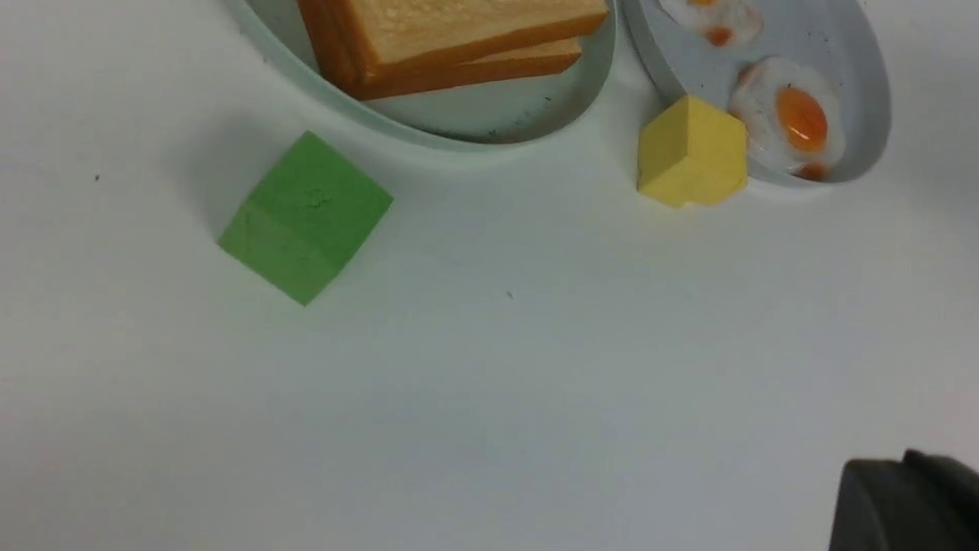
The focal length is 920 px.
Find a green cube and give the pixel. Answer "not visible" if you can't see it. (x=306, y=216)
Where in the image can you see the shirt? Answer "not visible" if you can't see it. not visible
